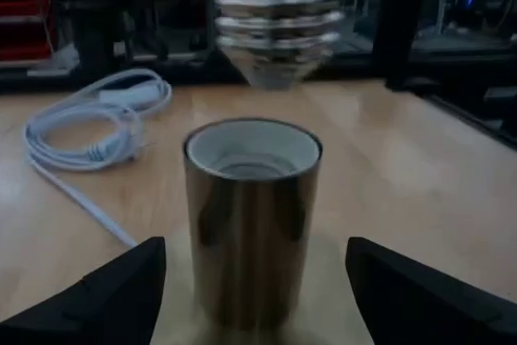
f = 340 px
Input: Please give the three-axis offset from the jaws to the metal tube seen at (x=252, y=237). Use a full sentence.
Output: From the current fingertip position, the metal tube seen at (x=252, y=237) is reached by moving 0.1 cm left, 0.6 cm up and 0.1 cm back.
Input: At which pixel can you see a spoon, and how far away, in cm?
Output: This image doesn't seem to have a spoon in it.
